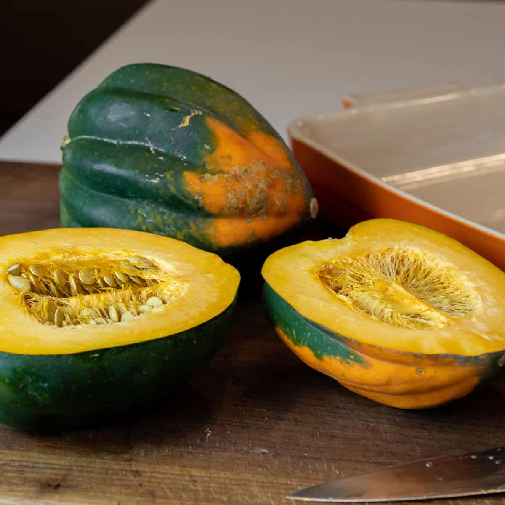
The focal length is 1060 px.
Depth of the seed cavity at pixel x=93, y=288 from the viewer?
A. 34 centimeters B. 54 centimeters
B. 54 centimeters
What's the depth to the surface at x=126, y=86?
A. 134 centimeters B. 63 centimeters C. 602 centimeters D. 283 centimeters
B. 63 centimeters
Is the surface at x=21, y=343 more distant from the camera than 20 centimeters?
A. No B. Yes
B. Yes
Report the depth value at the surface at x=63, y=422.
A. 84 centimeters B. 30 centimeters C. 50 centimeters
C. 50 centimeters
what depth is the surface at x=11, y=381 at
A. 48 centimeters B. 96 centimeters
A. 48 centimeters
